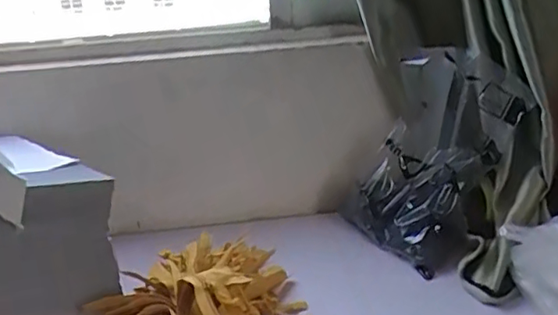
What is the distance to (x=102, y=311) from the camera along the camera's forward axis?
0.76 meters

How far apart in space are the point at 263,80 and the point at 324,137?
35.6 cm

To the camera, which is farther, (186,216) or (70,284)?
(186,216)

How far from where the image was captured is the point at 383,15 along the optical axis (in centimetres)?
94.4

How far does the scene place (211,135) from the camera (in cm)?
115.0

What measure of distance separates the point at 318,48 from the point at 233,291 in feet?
1.90

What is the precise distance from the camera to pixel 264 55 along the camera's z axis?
1020mm

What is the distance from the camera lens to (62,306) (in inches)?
33.35

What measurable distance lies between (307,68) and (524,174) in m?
0.47

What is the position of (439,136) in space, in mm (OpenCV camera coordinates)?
(268, -35, 945)

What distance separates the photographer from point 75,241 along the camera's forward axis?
77.3cm

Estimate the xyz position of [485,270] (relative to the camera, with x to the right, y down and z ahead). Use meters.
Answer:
(0.302, 0.166, 0.832)

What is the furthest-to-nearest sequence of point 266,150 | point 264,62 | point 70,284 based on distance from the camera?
point 266,150 > point 264,62 > point 70,284

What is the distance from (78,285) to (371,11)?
2.040ft

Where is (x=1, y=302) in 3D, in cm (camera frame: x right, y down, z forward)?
(-40.6, 21.2, 82.6)

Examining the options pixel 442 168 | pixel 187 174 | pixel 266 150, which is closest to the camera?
pixel 442 168

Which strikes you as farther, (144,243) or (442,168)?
(144,243)

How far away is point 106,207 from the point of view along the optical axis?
0.73m

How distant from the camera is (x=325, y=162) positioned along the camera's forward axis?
4.848 ft

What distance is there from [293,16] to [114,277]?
0.54m

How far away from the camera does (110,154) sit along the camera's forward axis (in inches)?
39.86

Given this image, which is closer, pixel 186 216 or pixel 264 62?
pixel 264 62

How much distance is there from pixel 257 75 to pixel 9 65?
42.9 centimetres
